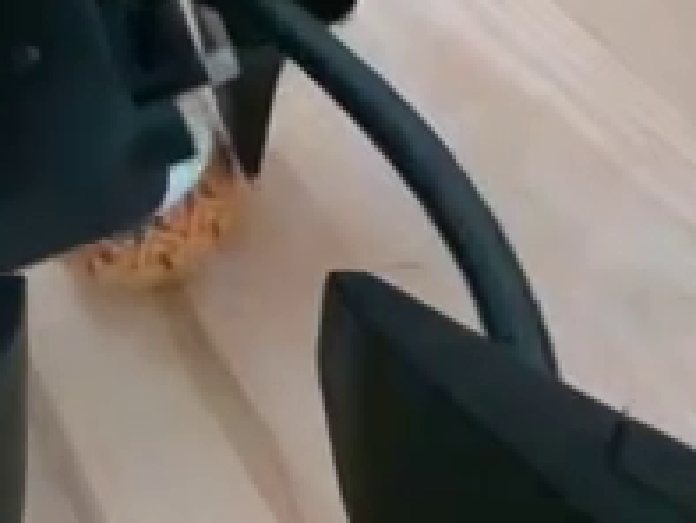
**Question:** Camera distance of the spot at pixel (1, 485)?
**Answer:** The camera is 8.6 cm from the spot at pixel (1, 485).

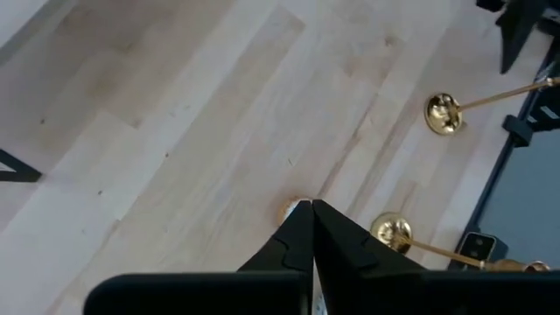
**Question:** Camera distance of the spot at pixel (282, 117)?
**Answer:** The camera is 38.0 cm from the spot at pixel (282, 117).

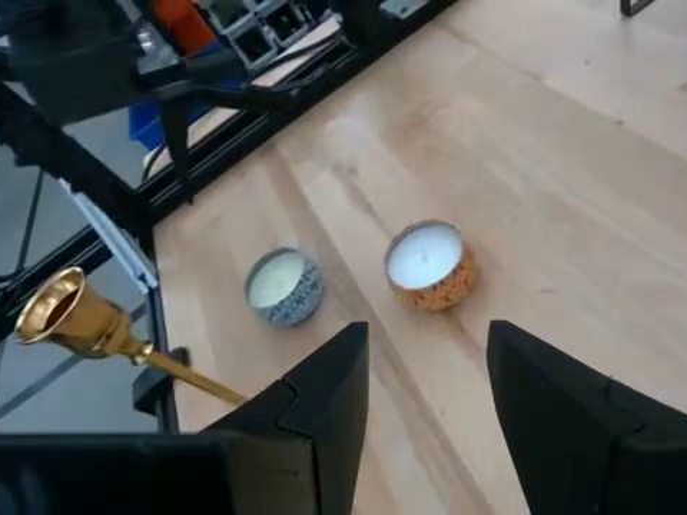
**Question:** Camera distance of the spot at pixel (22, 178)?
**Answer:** The camera is 374.7 cm from the spot at pixel (22, 178).

